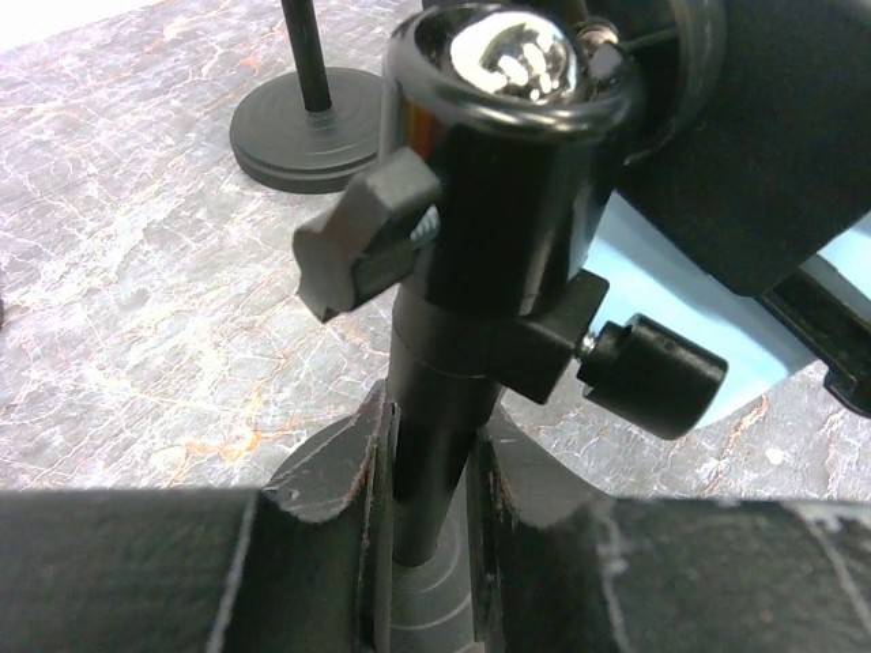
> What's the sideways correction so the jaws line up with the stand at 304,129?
8.0 centimeters to the left
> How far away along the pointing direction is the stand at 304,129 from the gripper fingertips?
20.8 centimeters
